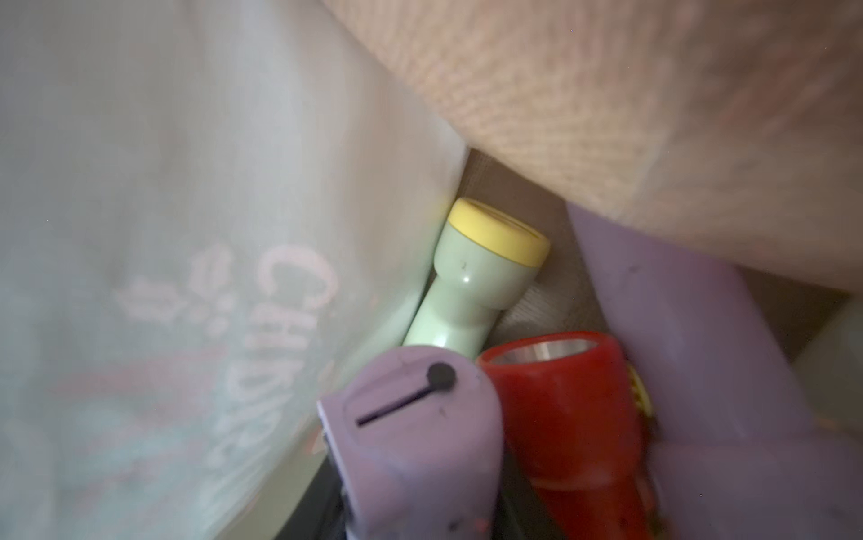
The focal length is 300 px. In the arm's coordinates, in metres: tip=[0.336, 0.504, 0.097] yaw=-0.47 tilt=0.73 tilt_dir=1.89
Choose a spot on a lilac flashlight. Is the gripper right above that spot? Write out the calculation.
Lilac flashlight: pixel (411, 420)
Going straight down, the gripper lands at: (420, 442)
Offset right in the picture ≈ 0.017 m, ignoring height (the point only appears left of the landing spot because of the viewpoint)
Offset up in the picture ≈ 0.021 m
Picture right, in the arm's axes = (cos(yaw), sin(yaw)) = (cos(-0.47), sin(-0.47)) = (0.892, -0.453)
Picture up, in the arm's axes = (-sin(yaw), cos(yaw)) = (0.453, 0.892)
Move = offset right × picture right + offset up × picture up = 0.017 × (0.892, -0.453) + 0.021 × (0.453, 0.892) = (0.025, 0.011) m
Target = tip + move = (0.336, 0.504) + (0.025, 0.011) = (0.361, 0.515) m
Length of the move = √(0.025² + 0.011²) = 0.027 m
Lined up (within 0.02 m)? 0.027 ≥ 0.02, so no
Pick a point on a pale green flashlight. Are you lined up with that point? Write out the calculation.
Pale green flashlight: pixel (472, 285)
Going straight down, the gripper lands at: (420, 442)
Offset right in the picture ≈ 0.000 m
Offset up in the picture ≈ 0.045 m
Picture right, in the arm's axes = (cos(yaw), sin(yaw)) = (cos(-0.47), sin(-0.47)) = (0.892, -0.453)
Picture up, in the arm's axes = (-sin(yaw), cos(yaw)) = (0.453, 0.892)
Move = offset right × picture right + offset up × picture up = 0.000 × (0.892, -0.453) + 0.045 × (0.453, 0.892) = (0.020, 0.040) m
Target = tip + move = (0.336, 0.504) + (0.020, 0.040) = (0.356, 0.544) m
Length of the move = √(0.020² + 0.040²) = 0.045 m
Lined up (within 0.02 m)? 0.045 ≥ 0.02, so no
